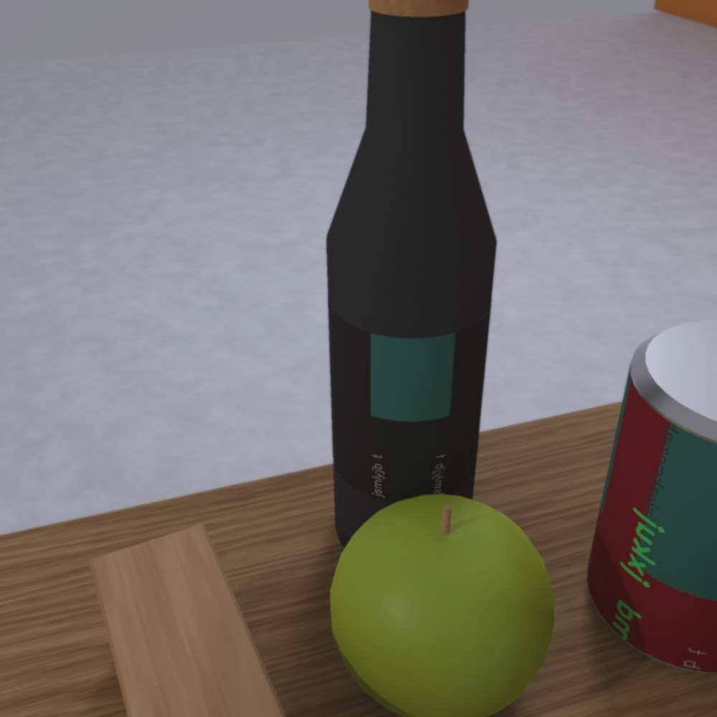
**Question:** Give the depth of the spot at (627, 597) relative to the camera. A rough figure will do.
**Answer:** 296 mm

**Question:** distance from camera to the bottle at (409, 275)? A rough figure will do.
**Answer:** 263 mm

**Question:** Report the depth value at the spot at (485, 398). A rough figure will do.
**Answer:** 1648 mm

**Question:** Which one is more distant from the lens: the spot at (454, 562) or the spot at (327, 433)?
**Answer:** The spot at (327, 433)

**Question:** What's the length of the vector from the spot at (462, 3) to the bottle at (409, 275)? A rough figure will do.
**Answer:** 82 mm

